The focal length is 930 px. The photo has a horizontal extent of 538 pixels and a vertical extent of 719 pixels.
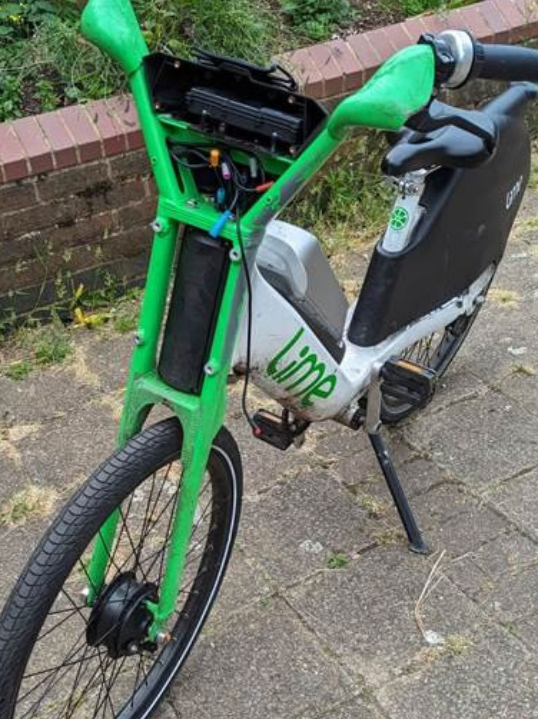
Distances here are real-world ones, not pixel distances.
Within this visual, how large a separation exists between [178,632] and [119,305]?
204 cm

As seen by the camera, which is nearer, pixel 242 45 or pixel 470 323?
pixel 470 323

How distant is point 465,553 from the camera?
111 inches

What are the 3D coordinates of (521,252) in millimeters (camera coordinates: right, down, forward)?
(1174, -497, 4436)

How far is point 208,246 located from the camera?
1924mm

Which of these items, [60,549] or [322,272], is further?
[322,272]

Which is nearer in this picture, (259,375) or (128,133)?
(259,375)

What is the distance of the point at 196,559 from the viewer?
9.03 feet

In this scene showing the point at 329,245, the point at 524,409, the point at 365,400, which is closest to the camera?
the point at 365,400

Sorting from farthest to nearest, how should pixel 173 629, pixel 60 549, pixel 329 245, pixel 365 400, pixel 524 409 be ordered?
pixel 329 245 > pixel 524 409 > pixel 365 400 > pixel 173 629 > pixel 60 549

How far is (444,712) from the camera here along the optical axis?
2330mm

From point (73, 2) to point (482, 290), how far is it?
2.68 meters

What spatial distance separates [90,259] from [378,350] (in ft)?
5.73

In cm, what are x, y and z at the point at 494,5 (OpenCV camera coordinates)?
(119, -187, 510)

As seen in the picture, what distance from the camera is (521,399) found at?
3476mm

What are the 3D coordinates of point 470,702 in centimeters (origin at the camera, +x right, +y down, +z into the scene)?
(51, 87, 236)

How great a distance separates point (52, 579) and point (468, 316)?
2.15 metres

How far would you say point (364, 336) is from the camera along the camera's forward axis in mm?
2755

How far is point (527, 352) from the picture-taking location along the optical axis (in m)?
3.74

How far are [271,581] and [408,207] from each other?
3.81 feet

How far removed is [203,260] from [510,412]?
6.01 feet

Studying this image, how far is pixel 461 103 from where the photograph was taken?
4944 mm

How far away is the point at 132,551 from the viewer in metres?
2.40
